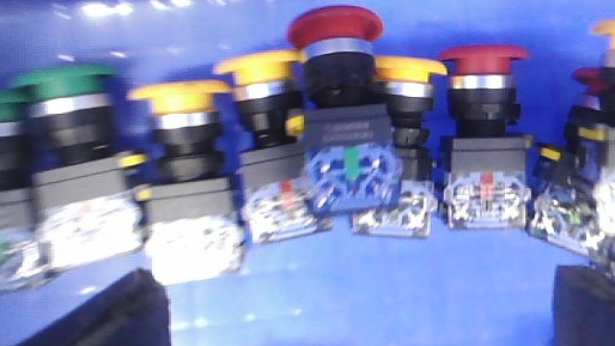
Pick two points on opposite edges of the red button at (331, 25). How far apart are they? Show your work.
Actual size ≈ 3.7 cm
Edges: (288, 31), (382, 20)
Size in pixels = sqrt((382 - 288)^2 + (31 - 20)^2) = 95 px
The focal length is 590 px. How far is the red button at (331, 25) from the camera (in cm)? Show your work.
Depth = focal length * actual size / size in pixels = 590 * 3.7 / 95 = 23.0 cm
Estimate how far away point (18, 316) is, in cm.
25.7
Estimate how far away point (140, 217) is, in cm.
23.7
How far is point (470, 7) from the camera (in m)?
0.274
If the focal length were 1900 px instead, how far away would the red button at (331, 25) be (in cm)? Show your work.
Depth = focal length * actual size / size in pixels = 1900 * 3.7 / 95 = 74.0 cm
